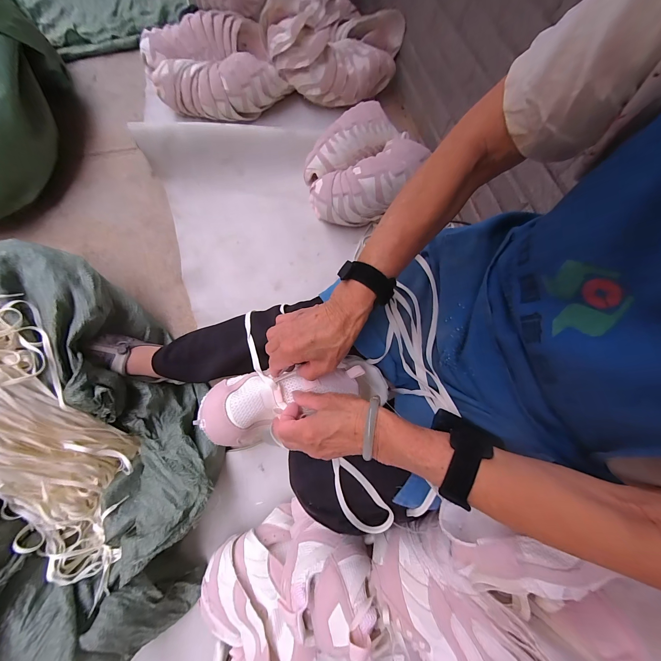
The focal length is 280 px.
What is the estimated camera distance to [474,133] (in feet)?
0.836

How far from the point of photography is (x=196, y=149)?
823 mm

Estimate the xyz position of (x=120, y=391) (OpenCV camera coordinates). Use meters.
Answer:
(-0.413, 0.121, 0.561)

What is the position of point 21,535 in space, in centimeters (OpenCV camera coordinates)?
(-53.1, 35.2, 48.9)

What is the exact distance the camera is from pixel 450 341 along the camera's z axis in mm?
360

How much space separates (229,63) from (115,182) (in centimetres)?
50.1

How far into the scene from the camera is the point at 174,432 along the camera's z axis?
594mm

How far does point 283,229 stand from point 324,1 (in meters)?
0.799

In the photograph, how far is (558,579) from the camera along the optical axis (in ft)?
0.778

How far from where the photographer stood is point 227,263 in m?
0.790

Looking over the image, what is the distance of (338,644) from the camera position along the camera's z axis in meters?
0.356

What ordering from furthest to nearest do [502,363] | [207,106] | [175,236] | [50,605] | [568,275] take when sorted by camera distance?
[207,106] → [175,236] → [50,605] → [502,363] → [568,275]

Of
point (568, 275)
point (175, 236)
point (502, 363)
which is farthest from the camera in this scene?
point (175, 236)

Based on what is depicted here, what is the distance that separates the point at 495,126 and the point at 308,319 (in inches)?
9.55

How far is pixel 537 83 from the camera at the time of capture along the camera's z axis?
20.6 centimetres

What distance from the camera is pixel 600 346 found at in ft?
0.739

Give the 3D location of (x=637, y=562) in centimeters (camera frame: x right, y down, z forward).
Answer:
(20.9, 15.8, 19.4)

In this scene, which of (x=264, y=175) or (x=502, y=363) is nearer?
(x=502, y=363)

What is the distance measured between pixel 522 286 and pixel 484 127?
15.3 cm

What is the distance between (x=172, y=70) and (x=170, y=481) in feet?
3.652

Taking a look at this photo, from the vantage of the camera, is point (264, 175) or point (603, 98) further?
point (264, 175)

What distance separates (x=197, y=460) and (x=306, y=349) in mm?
436
